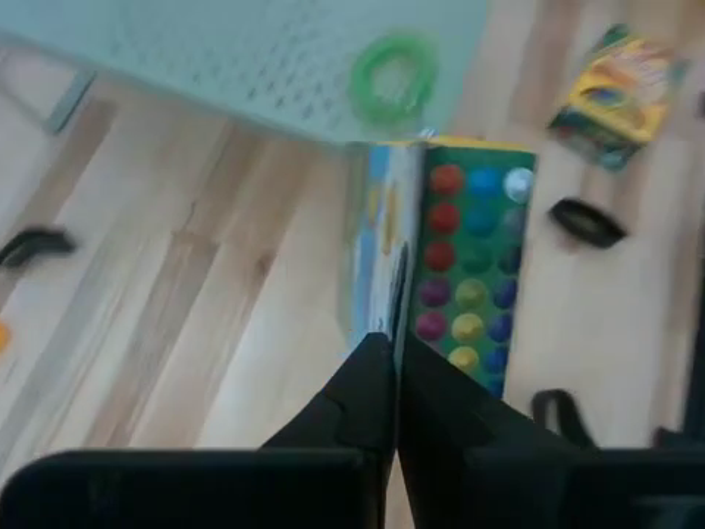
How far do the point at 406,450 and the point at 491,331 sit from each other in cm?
3.9

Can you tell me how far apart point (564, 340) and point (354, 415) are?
333 millimetres

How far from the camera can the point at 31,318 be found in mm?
346

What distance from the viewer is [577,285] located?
0.371 meters

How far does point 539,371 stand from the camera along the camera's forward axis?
34.9 centimetres

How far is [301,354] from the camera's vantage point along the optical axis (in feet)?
1.135

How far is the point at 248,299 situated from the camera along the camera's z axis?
35.7 centimetres

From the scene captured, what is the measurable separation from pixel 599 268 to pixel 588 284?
18 millimetres

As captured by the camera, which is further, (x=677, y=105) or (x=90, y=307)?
(x=677, y=105)

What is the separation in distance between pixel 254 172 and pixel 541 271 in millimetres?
242

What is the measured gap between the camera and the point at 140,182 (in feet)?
1.256

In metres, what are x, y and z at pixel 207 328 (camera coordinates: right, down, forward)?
(-0.107, 0.047, 0.349)

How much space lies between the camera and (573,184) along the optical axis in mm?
398

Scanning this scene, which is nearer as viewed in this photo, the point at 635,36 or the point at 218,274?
the point at 218,274

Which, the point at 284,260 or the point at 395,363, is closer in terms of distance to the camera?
the point at 395,363

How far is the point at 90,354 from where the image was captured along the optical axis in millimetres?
340

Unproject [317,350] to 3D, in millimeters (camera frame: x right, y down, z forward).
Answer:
(-25, 63, 348)

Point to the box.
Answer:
(392,300)
